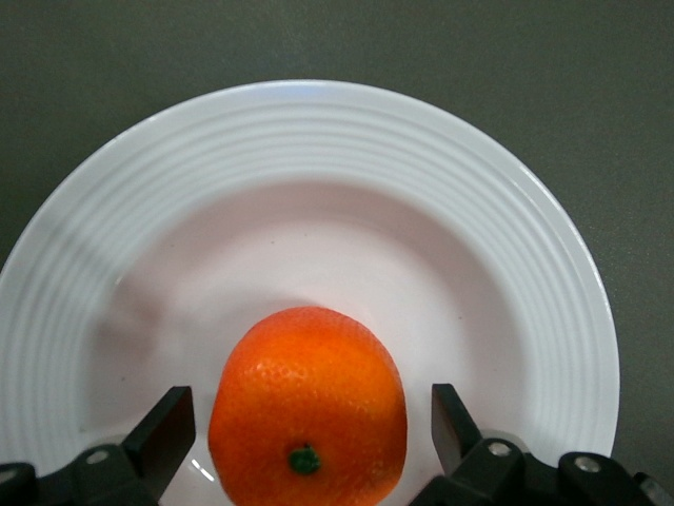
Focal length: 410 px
Report the depth value at the orange at column 308, row 408. Use centimetres. Tell me briefly.
Answer:
Looks like 12.1 centimeters.
At what distance from the camera does the point at column 253, row 102 appear? Use centimetres. Tell me briefly.
Answer:
About 13.1 centimeters.
How far does the point at column 382, row 122 lie from the point of view of this shot? Use centimetres. Tell me briefly.
Answer:
Somewhere near 13.4 centimeters.
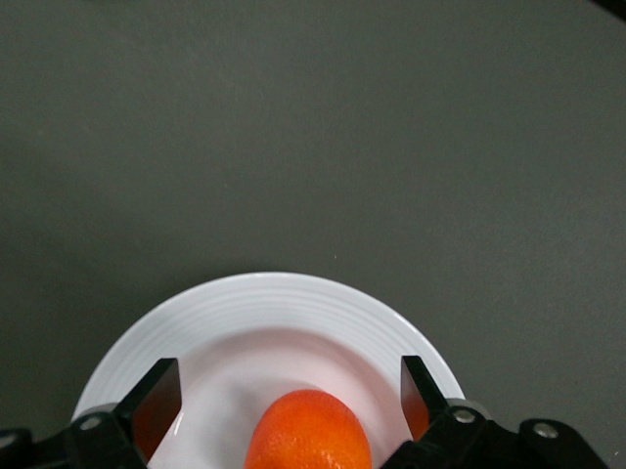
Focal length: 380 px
Report the depth value at the point at column 576, row 293. Use centimetres. Tell me briefly.
Answer:
Looks like 23.6 centimeters.
At what distance from the camera does the orange at column 308, row 434 appear? Use centimetres. Tell me briefly.
Answer:
About 17.2 centimeters.
How far does the point at column 350, row 261 lie from the point of view of this shot? Use centimetres. Tell me briefly.
Answer:
Somewhere near 23.5 centimeters.
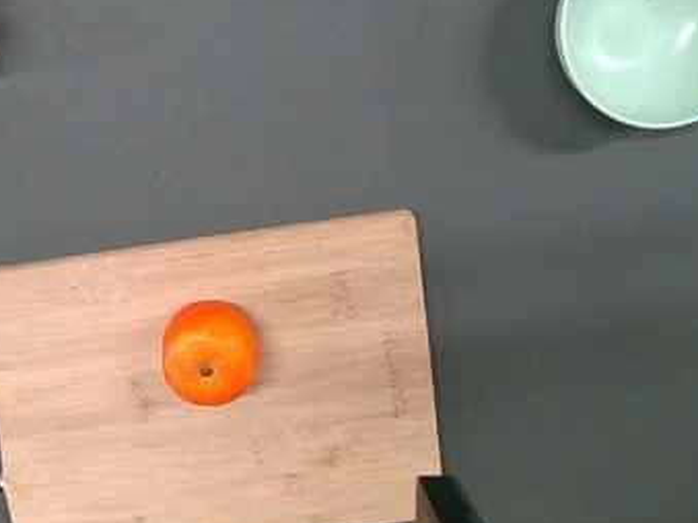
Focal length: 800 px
Report the depth value at the orange at column 211, row 355. Use centimetres. Tell me briefly.
Answer:
Looks like 51.4 centimeters.
At what distance from the camera does the point at column 499, row 211 appear? Use centimetres. Tell me briefly.
Answer:
About 59.3 centimeters.
How far does the board at column 190, row 480 lie from the point of view of this shot? Use centimetres. Tell me briefly.
Answer:
Somewhere near 59.8 centimeters.
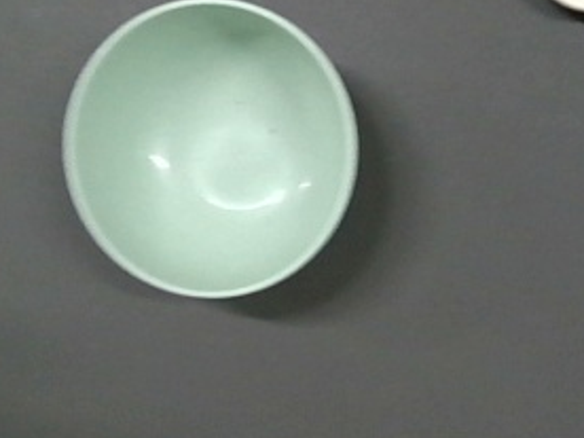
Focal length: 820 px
Report the depth value at the point at column 172, row 229. Use centimetres. Tell me briefly.
Answer:
Looks like 42.0 centimeters.
At what distance from the camera does the point at column 441, row 115 appear? Use centimetres. Tell me briefly.
Answer:
About 41.4 centimeters.
How far does the point at column 553, row 320 lie from the point of view of this shot? Use centimetres. Tell me briefly.
Answer:
Somewhere near 40.4 centimeters.
